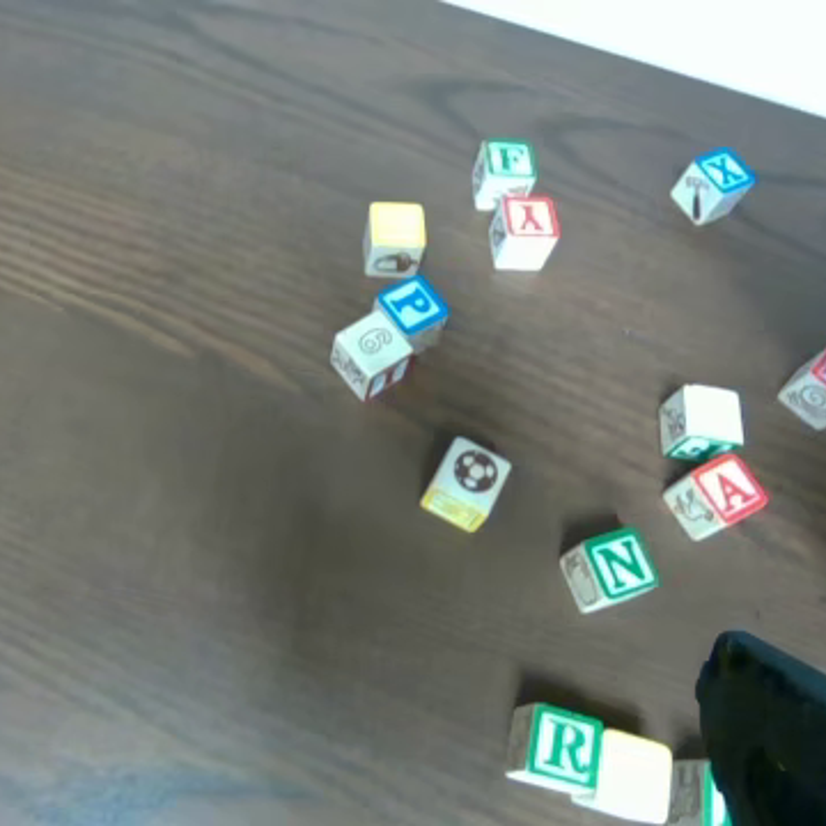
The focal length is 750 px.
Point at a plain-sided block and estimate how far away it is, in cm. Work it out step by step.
Location: (473, 471)
Edges: (448, 519), (485, 450)
Size in pixels = √((485 − 448)² + (519 − 450)²) = 78 px
True size ≈ 3.8 cm
Distance = focal length × true size / size in pixels = 750 × 3.8 / 78 = 36.5 cm
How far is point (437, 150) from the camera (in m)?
0.49
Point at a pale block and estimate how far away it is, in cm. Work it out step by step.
Location: (719, 180)
Edges: (691, 164), (731, 205)
Size in pixels = √((731 − 691)² + (205 − 164)²) = 57 px
True size ≈ 3.5 cm
Distance = focal length × true size / size in pixels = 750 × 3.5 / 57 = 46.1 cm
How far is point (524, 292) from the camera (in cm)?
44.3
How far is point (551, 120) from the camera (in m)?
0.51
